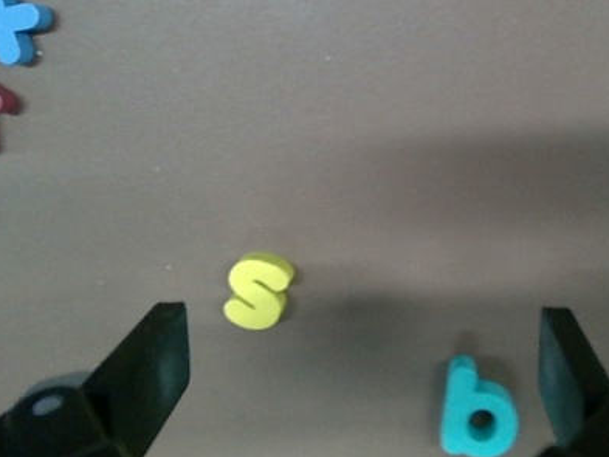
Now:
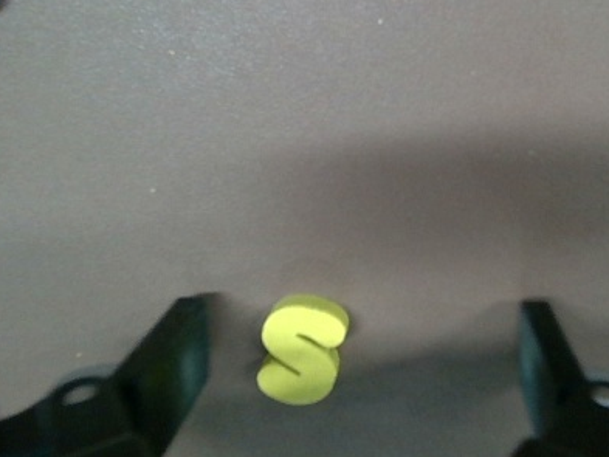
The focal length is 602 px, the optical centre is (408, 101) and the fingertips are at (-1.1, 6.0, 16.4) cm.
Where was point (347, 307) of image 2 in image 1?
[296, 263]
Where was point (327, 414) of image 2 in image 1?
[279, 338]
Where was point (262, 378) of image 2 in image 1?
[227, 309]
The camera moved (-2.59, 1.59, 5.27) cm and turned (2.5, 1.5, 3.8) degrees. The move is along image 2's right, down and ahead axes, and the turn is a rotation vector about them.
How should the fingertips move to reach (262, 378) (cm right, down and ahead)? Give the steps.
Same point in image 1: (227, 309)
Lens distortion: small
With the camera's turn undone = (227, 309) rotated by (-2.5, -1.5, -3.8) degrees = (222, 353)
Disparity in x = 222 − 262 = -40 px
Pixels from centre = 222 − 408 = -186 px
Depth = (focal length × move right − pixels from centre × move ahead) ÷ disparity = (602 × (-2.59) − (-186) × 5.27) ÷ (-40) = (-1559.18 − (-980.22)) ÷ (-40) = -578.96 ÷ (-40) = 14.5 cm
Right of the camera = (x − centre x) × depth ÷ focal length = (262 − 408) × 14.5 ÷ 602 = -3.5 cm
Down from the camera = (y − centre y) × depth ÷ focal length = (378 − 101) × 14.5 ÷ 602 = 6.7 cm
Offset = (right, down, depth) − fingertips = (-3.5, 6.7, 14.5) − (-1.1, 6.0, 16.4) = (-2.4, 0.7, -1.9) cm
If I closed now, would that point be between the fingertips? maybe
